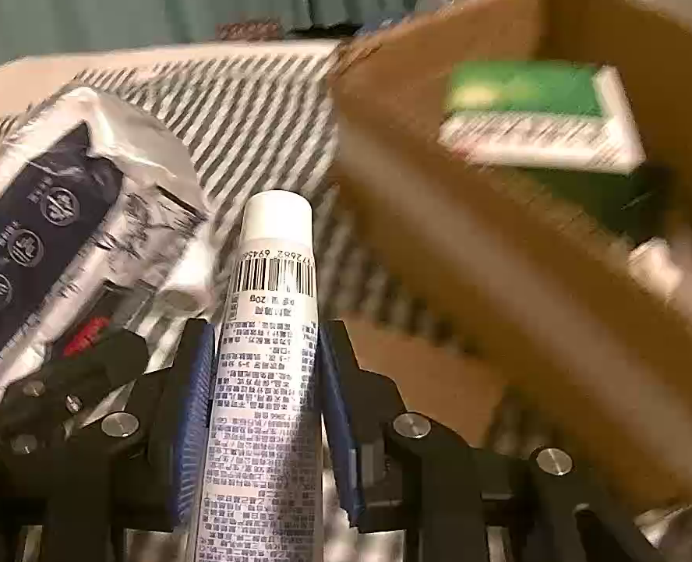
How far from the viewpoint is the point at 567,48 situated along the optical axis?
1.063ft

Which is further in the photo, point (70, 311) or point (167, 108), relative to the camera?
point (167, 108)

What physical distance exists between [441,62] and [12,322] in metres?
0.275

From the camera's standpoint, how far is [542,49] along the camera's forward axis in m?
0.332

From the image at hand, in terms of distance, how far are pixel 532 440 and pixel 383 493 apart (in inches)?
8.24

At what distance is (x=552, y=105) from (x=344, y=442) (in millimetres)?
186

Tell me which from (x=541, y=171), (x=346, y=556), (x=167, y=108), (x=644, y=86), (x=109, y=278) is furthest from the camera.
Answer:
(x=167, y=108)

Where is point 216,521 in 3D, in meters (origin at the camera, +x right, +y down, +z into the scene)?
(-0.024, 0.049, 0.086)

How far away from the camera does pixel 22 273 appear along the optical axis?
0.095 m

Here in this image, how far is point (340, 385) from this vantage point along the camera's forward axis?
9.4 centimetres

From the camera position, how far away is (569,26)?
0.309 meters

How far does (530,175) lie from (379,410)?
139 mm

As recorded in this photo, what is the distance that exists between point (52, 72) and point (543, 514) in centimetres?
83.0

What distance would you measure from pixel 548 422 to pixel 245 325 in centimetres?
20.8

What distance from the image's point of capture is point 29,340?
10.0 centimetres

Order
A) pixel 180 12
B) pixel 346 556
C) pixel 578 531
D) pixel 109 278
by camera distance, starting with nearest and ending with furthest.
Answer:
pixel 578 531, pixel 109 278, pixel 346 556, pixel 180 12

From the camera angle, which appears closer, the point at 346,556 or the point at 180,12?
the point at 346,556

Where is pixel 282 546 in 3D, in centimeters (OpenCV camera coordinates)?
(-1.0, 5.3, 8.5)

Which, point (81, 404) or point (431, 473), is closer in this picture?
point (431, 473)

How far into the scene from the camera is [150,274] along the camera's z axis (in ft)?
0.390

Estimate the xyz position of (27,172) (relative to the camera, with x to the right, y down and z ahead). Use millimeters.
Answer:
(-74, -24, 92)

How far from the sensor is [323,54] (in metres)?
0.508

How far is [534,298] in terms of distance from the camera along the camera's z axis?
184 mm
